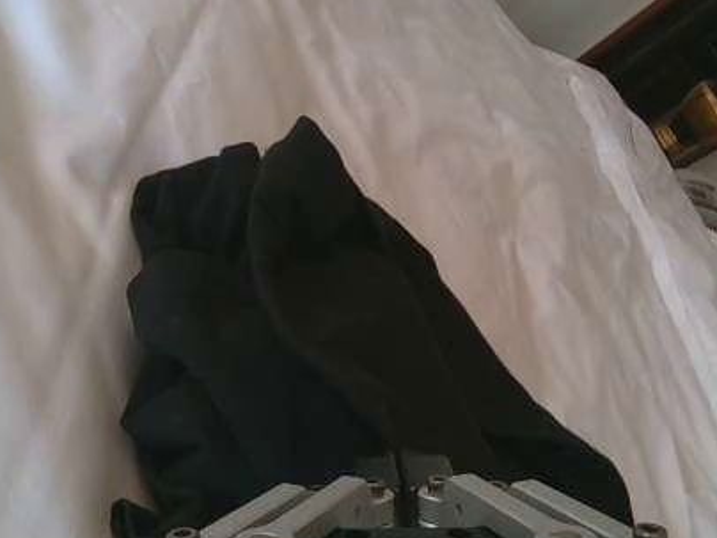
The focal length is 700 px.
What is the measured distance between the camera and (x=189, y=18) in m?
0.434

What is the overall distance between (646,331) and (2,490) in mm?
876

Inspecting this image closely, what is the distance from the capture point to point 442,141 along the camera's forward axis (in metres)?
0.707

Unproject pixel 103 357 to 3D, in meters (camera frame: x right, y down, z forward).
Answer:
(-0.095, 0.033, 0.258)

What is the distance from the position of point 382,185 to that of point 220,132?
181mm

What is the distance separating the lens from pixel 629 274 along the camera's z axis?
1.022m

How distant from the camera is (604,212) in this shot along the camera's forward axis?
42.84 inches

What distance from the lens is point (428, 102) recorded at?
73.7cm

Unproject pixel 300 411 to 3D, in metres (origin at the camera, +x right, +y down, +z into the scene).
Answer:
(-0.021, 0.053, 0.256)

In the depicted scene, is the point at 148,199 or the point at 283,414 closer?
the point at 283,414

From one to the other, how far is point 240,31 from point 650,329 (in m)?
0.709

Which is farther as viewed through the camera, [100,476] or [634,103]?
[634,103]

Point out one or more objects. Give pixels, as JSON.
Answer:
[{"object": "fabric", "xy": [302, 334]}]

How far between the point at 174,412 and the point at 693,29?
370.8 centimetres

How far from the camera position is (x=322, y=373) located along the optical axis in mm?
261

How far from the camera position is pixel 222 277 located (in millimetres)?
276

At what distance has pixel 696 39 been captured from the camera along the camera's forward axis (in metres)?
3.362

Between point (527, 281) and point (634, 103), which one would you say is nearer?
point (527, 281)
